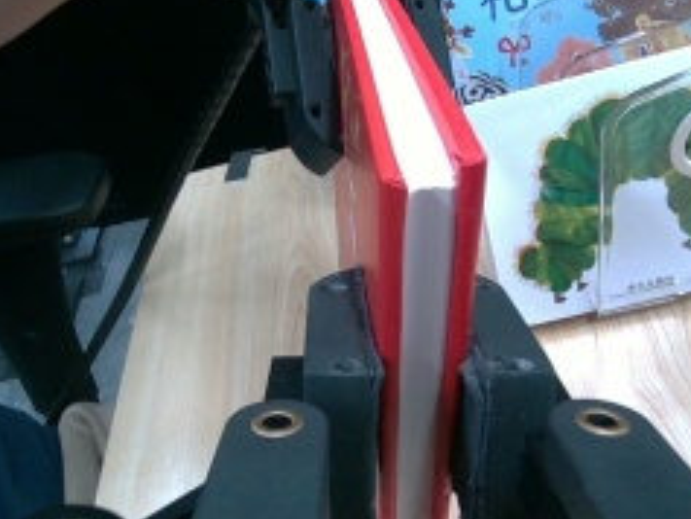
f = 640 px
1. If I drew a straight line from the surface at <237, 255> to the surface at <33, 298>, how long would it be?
0.187 m
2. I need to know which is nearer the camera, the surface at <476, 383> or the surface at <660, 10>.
the surface at <476, 383>
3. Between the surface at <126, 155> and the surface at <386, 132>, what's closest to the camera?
the surface at <386, 132>
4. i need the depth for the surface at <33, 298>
0.533 m
